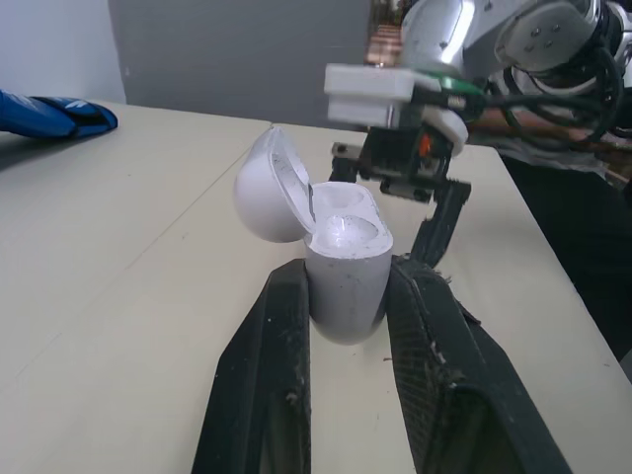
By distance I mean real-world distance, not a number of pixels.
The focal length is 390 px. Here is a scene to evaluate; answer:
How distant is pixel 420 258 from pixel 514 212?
0.772 ft

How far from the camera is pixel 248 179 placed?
8.6cm

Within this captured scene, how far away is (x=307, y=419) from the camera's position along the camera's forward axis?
0.06m

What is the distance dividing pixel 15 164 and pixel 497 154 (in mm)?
658

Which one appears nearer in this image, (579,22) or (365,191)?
(365,191)

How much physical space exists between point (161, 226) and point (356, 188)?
0.997ft

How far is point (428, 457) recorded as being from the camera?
0.213 ft

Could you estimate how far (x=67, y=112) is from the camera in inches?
20.71

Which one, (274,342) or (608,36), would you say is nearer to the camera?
(274,342)

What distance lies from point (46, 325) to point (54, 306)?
0.063ft

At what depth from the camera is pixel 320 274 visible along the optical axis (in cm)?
8.4

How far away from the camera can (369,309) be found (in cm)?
8.8

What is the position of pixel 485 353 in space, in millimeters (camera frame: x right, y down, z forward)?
(28, 19, 63)

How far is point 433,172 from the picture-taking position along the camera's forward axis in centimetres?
22.0

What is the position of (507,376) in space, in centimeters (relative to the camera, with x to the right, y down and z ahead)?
(3.0, 2.2, 6.0)

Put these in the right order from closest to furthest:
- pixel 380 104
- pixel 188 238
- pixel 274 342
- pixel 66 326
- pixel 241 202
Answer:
pixel 274 342
pixel 241 202
pixel 380 104
pixel 66 326
pixel 188 238

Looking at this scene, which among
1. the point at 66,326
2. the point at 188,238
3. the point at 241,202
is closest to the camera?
the point at 241,202

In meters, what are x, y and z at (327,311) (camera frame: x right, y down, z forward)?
(0.003, 0.017, 0.088)

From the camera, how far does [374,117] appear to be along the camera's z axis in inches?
7.73

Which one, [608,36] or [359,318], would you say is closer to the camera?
[359,318]

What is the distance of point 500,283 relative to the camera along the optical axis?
306mm

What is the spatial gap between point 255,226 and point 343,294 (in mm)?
26
